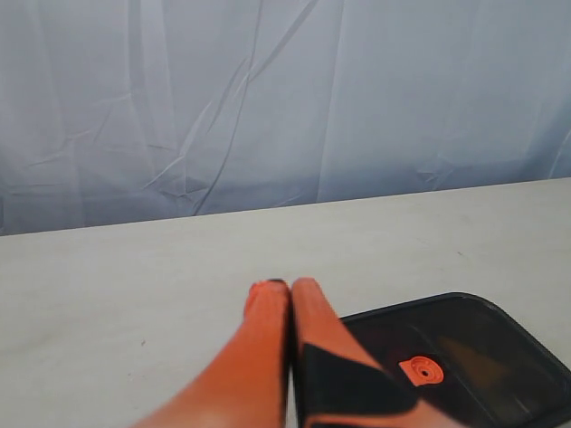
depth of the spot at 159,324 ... 49cm.
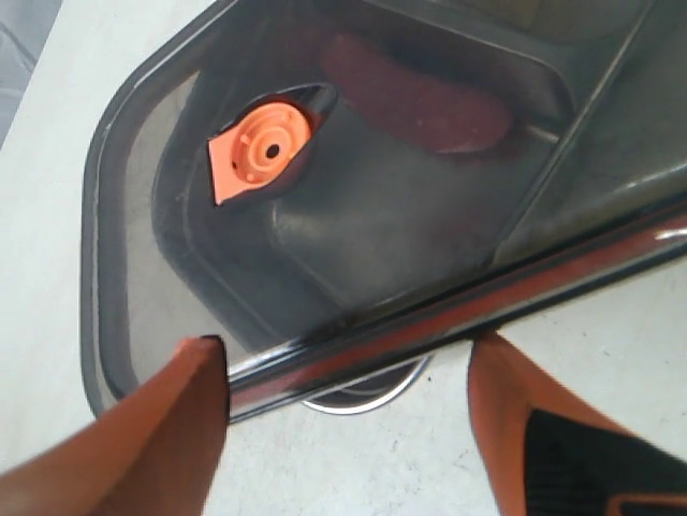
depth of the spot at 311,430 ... 24cm.
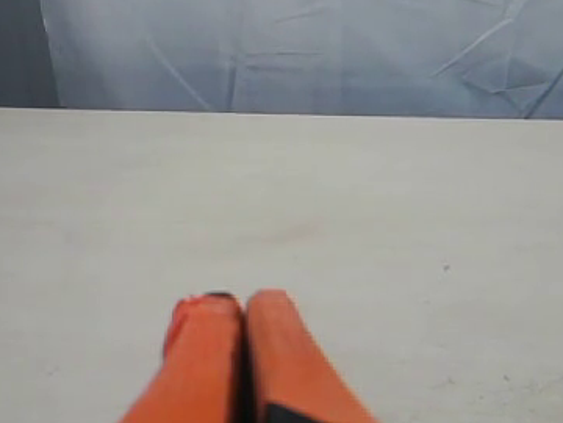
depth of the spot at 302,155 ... 62cm.
